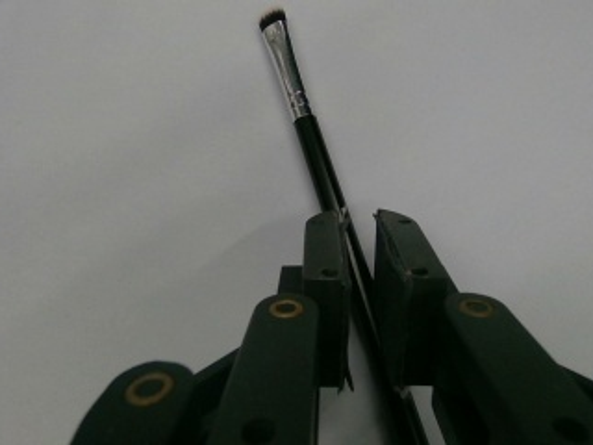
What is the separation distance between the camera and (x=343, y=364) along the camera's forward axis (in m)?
0.08

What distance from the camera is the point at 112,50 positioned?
147 millimetres

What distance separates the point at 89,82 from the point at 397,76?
0.350ft

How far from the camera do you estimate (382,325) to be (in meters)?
0.09

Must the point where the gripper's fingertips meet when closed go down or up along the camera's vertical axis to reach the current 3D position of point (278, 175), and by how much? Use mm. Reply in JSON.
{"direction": "up", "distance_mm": 22}

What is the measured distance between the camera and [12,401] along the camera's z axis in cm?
10.7

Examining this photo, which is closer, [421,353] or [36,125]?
[421,353]

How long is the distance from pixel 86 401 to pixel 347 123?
0.356 feet

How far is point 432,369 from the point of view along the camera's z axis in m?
0.08

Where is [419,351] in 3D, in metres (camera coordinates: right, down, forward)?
(0.024, 0.025, 0.076)

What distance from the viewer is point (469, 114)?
12.9 centimetres

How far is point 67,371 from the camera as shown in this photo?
10.9cm

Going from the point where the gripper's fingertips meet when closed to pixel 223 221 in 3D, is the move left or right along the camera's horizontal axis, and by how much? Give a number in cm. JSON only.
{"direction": "left", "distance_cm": 3.7}

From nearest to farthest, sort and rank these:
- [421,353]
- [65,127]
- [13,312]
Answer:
[421,353] < [13,312] < [65,127]

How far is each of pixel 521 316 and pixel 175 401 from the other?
93mm

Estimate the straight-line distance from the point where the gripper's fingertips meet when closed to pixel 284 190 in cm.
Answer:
2.8

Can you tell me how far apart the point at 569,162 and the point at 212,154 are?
0.370 feet

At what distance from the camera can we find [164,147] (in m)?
0.13

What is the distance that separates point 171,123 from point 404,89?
79mm

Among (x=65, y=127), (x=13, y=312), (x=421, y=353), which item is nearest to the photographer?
(x=421, y=353)

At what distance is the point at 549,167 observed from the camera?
0.12m

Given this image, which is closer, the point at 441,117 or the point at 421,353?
the point at 421,353

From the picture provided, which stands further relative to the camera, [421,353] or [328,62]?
[328,62]

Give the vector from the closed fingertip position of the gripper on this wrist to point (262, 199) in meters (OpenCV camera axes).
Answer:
(-0.026, -0.015, 0.010)

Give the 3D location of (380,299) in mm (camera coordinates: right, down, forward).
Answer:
(19, 17, 89)

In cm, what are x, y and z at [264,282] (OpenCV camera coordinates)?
(-0.9, 1.7, 11.4)

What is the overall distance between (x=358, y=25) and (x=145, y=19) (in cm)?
7.9
